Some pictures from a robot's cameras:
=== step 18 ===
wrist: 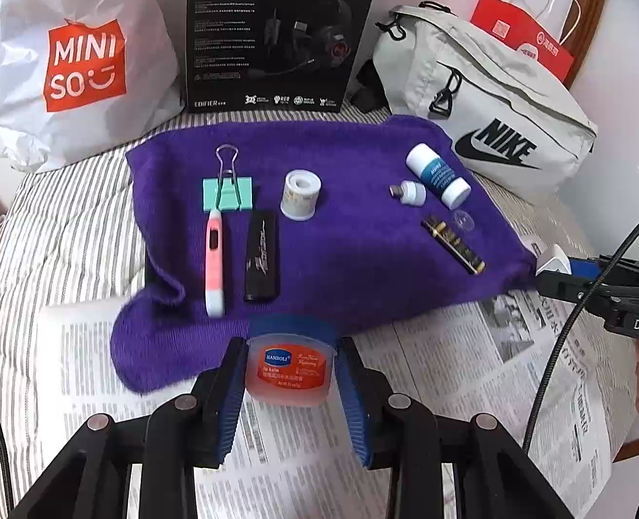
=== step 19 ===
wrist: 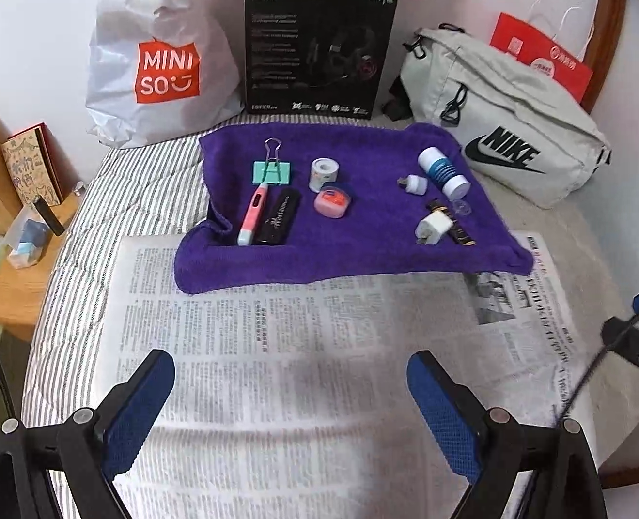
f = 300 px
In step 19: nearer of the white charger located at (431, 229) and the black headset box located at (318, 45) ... The white charger
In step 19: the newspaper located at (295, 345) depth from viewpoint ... 241 mm
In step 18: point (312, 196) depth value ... 234 mm
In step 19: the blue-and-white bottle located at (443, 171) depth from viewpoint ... 353 mm
